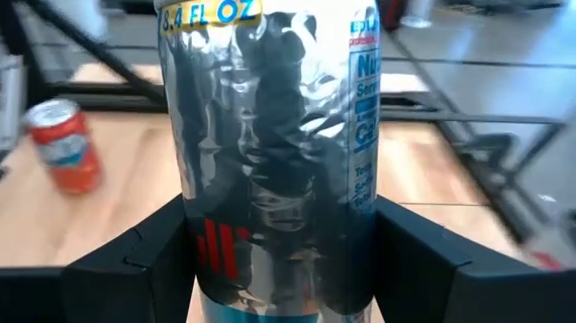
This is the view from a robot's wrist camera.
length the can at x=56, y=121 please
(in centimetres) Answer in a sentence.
The longest measurement of the can at x=56, y=121 is around 13.0 centimetres.

